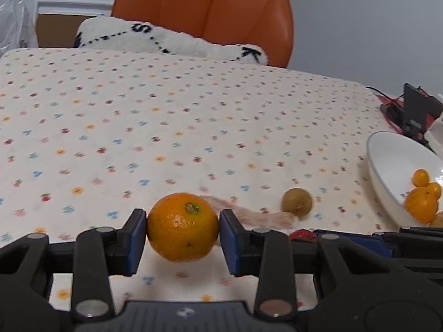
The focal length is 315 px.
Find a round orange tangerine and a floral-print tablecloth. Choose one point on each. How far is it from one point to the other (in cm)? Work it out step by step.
Round orange tangerine: pixel (183, 226), depth ≈ 14.1 cm
Floral-print tablecloth: pixel (103, 122), depth ≈ 30.9 cm
Offset in the image plane ≈ 10.0 cm
Depth offset = 30.9 - 14.1 = 16.8 cm
Distance = sqrt(offset in the image plane^2 + depth offset^2) = sqrt(10.0^2 + 16.8^2) = 19.6 cm
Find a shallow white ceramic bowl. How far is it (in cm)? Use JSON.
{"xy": [394, 151], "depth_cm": 34.8}
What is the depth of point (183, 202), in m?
0.151
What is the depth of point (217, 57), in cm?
72.8
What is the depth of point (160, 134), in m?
0.311
